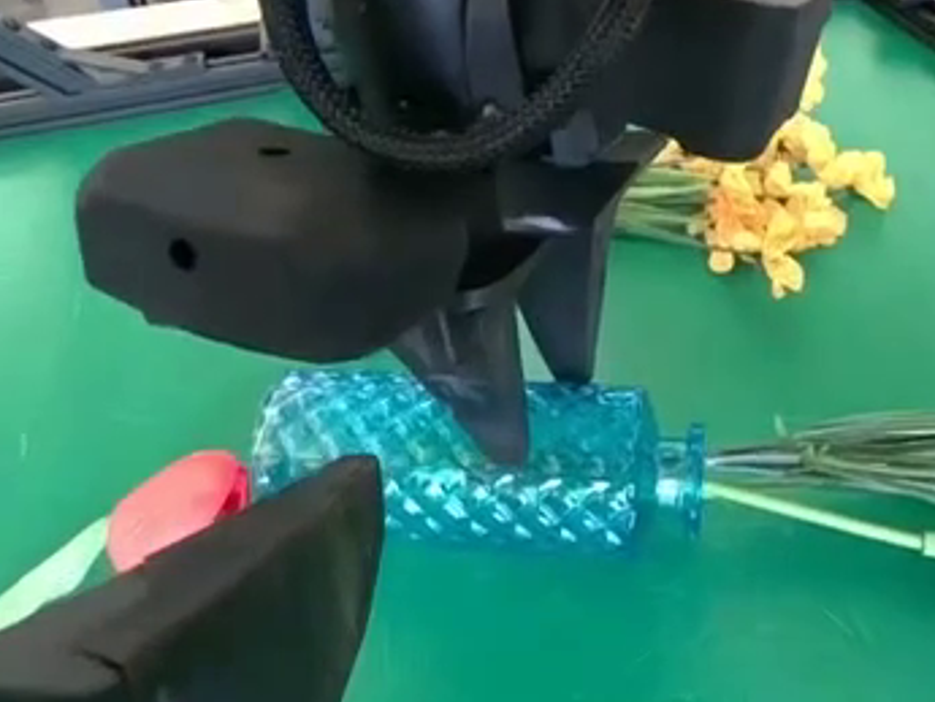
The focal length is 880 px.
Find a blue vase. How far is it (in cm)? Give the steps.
Position in the image: (603, 478)
Edges: (253, 448), (699, 476)
Apparent size = √((699 - 253)² + (476 - 448)²) = 447 px
True size ≈ 13.9 cm
Depth = focal length × true size / apparent size = 880 × 13.9 / 447 = 27.4 cm
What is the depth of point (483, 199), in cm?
18.5
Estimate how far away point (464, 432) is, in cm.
24.3
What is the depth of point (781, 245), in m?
0.38
